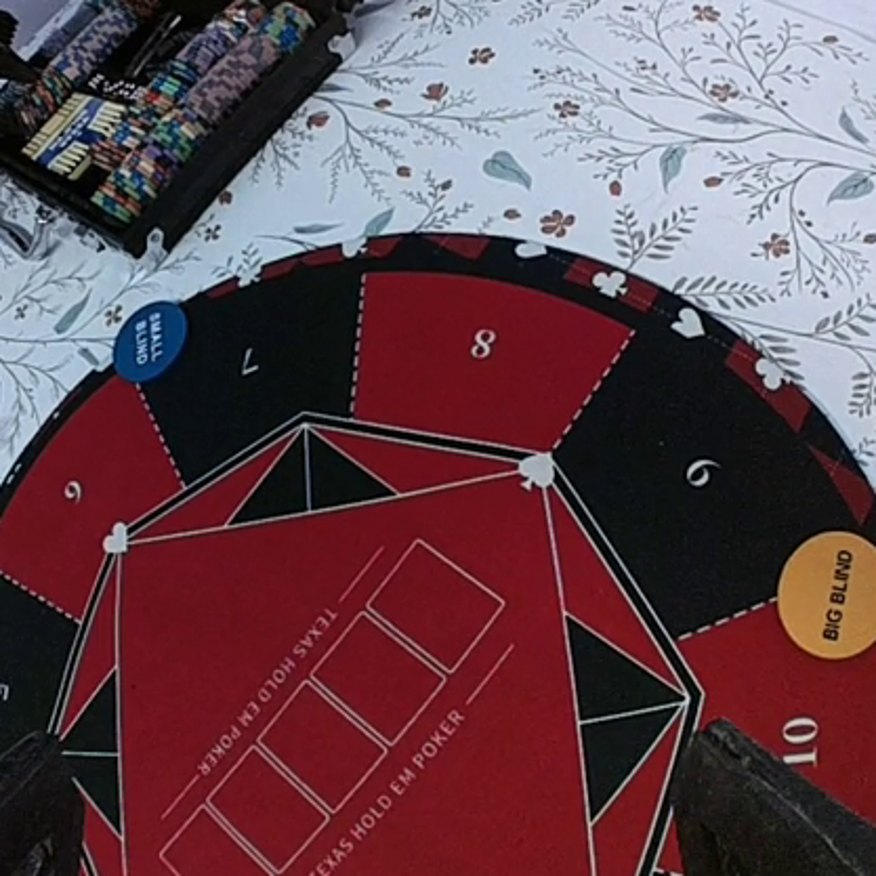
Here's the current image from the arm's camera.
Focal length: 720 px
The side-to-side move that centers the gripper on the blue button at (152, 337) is 11.8 centimeters to the left.
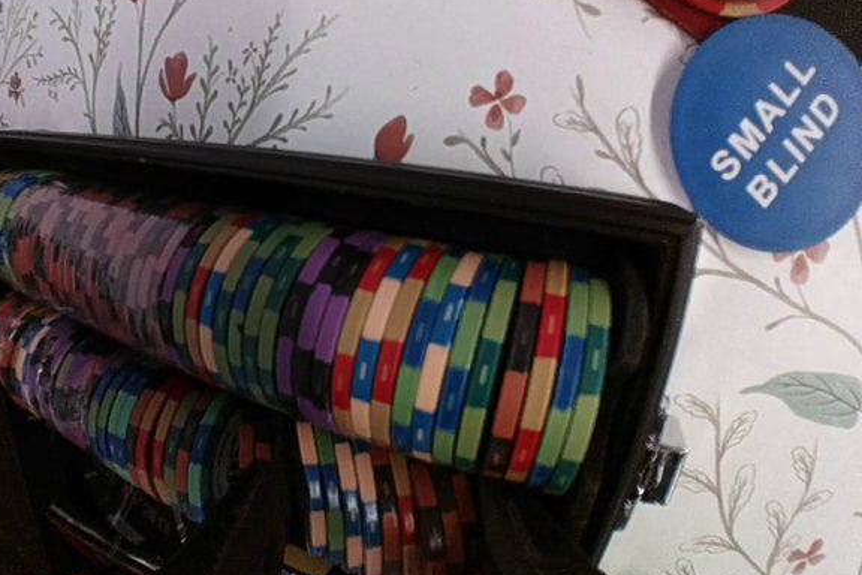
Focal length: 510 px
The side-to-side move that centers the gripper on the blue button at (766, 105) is 7.7 centimeters to the right.
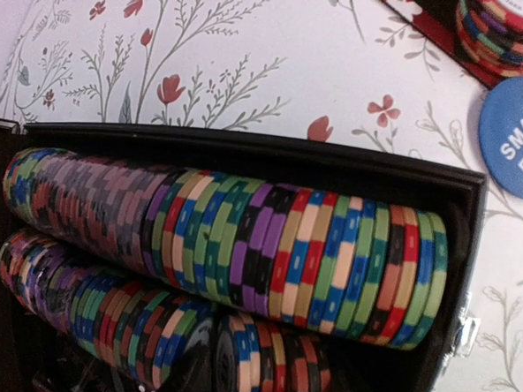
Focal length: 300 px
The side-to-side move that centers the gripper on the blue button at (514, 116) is 9.4 centimeters to the right.
